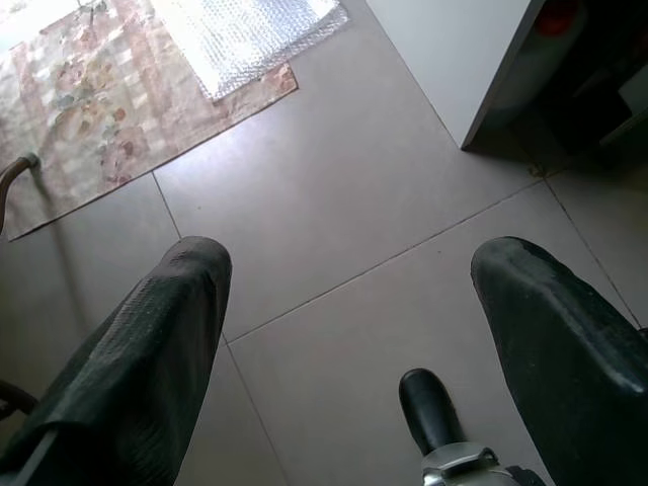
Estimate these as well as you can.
the point at column 15, row 126 farther than the point at column 591, row 81 by: 25.4 centimeters
the point at column 446, row 192 distance from lens: 67.3 centimeters
the point at column 300, row 209 camera distance: 70.4 centimeters
camera depth of the point at column 105, row 39: 82.0 centimeters
the point at column 168, row 92 depth: 77.5 centimeters
the point at column 85, row 178 depth value: 78.2 centimeters
d(the point at column 446, row 192, the point at column 300, row 209): 24.6 centimeters
